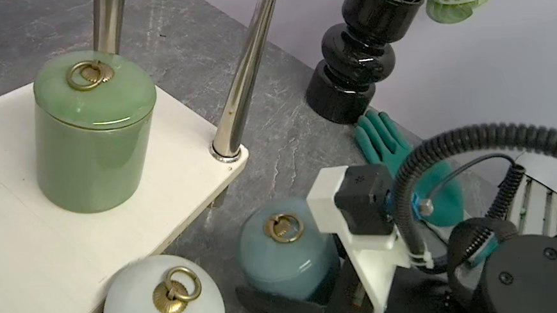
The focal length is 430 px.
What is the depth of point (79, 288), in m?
0.277
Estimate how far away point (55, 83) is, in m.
0.273
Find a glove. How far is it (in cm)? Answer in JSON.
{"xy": [382, 141], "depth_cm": 57.8}
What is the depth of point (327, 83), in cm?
60.2
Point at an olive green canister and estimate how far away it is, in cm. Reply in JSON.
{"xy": [95, 95], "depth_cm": 28.0}
